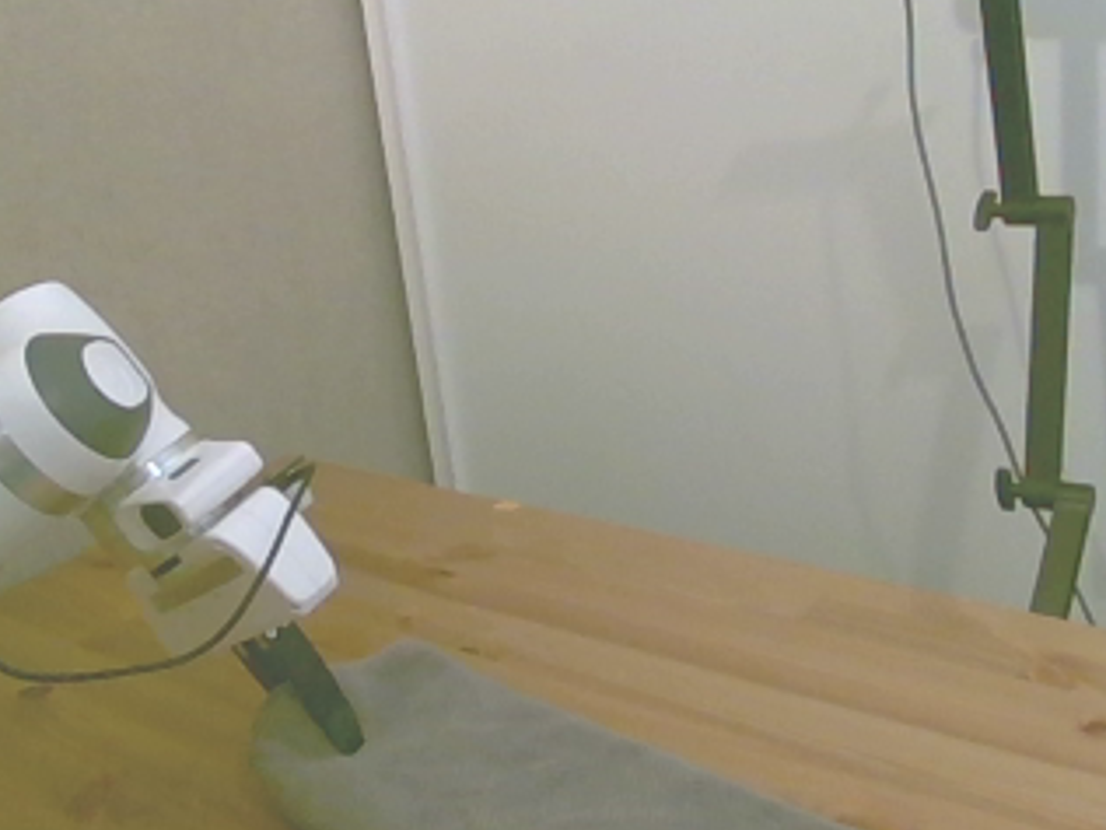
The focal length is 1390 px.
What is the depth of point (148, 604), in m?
0.922
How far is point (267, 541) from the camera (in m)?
0.797
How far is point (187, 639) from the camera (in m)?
0.912
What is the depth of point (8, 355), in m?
0.755
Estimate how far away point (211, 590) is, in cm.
85.2
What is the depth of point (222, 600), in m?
0.850
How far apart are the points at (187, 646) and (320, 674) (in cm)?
11.0
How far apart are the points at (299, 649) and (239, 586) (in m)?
0.063
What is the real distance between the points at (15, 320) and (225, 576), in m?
0.195
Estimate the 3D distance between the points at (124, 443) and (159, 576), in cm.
13.0
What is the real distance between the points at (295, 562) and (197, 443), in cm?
11.3
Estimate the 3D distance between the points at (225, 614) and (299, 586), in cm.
8.7
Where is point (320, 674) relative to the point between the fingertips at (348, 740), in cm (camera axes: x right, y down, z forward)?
-1.5, -4.8, -2.2
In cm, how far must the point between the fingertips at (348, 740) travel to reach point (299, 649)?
7.6
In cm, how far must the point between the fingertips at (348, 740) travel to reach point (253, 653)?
8.2
